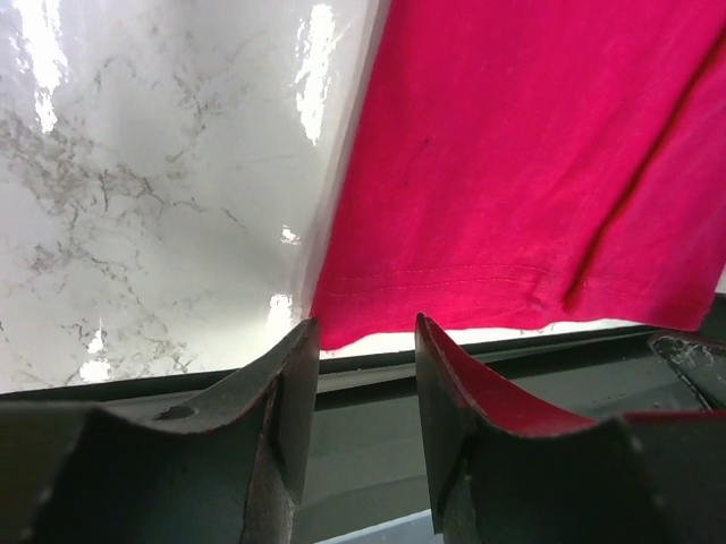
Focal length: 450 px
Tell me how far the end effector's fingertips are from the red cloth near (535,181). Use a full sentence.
The straight-line distance between the gripper tips and the red cloth near (535,181) is 3.3 in.
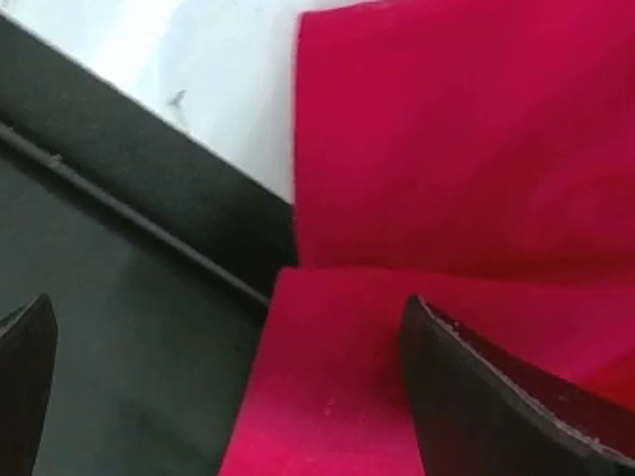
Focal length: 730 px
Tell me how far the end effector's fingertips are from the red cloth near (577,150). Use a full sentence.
The straight-line distance between the gripper tips and the red cloth near (577,150) is 3.3 in.
